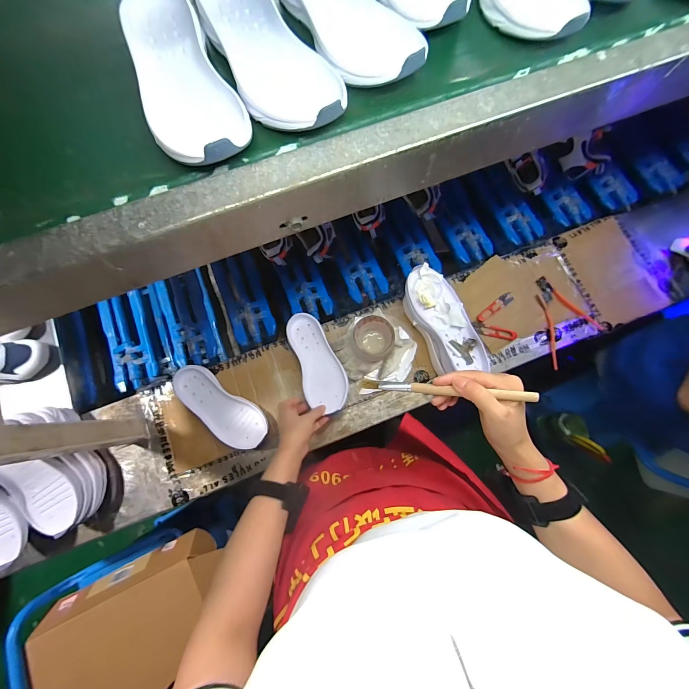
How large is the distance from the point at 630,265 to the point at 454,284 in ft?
1.36

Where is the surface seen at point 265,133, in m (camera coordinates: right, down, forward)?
(-0.080, -0.212, 0.300)

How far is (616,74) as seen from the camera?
324 mm

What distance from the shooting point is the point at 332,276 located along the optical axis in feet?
2.94

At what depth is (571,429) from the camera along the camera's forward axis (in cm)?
97.9

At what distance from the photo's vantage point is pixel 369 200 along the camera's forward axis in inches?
14.22

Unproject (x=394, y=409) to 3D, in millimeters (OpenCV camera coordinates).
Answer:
(104, 135, 616)

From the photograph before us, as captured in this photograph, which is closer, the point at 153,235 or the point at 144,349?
the point at 153,235

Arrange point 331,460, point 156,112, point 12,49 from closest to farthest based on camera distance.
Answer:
point 156,112 < point 12,49 < point 331,460

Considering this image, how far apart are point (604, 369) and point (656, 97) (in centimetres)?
63.2

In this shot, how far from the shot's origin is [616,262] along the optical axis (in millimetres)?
679

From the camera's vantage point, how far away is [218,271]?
68.6 cm

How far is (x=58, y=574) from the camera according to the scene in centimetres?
118.3

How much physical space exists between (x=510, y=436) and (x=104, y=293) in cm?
46.2

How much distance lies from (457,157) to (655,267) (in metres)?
0.69

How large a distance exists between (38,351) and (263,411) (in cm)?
46.7

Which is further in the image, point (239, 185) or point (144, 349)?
point (144, 349)

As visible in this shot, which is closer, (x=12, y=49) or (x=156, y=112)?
(x=156, y=112)

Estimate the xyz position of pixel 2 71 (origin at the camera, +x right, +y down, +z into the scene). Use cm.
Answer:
(-35.6, -28.4, 31.0)

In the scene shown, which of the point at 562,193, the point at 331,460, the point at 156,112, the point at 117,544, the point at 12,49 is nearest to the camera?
the point at 156,112

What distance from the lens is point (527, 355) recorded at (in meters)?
0.64

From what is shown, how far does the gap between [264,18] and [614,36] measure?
0.39 metres

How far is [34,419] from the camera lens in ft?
1.74
